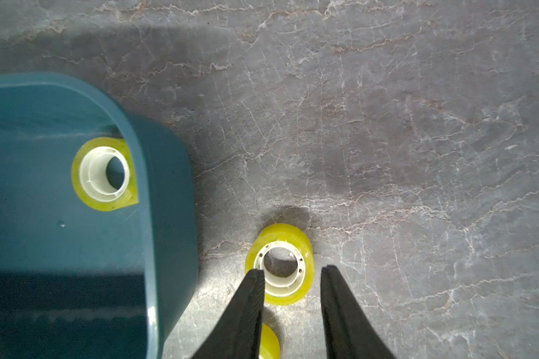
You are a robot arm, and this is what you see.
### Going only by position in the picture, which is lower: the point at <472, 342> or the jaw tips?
the point at <472, 342>

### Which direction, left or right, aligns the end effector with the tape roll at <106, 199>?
left

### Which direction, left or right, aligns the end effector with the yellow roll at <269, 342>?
left

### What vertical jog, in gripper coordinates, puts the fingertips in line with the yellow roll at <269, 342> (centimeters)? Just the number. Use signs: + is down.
8.7

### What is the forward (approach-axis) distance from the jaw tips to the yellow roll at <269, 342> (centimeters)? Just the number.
2.0

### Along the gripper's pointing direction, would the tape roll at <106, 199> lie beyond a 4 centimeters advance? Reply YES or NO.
YES

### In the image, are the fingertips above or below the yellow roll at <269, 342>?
above

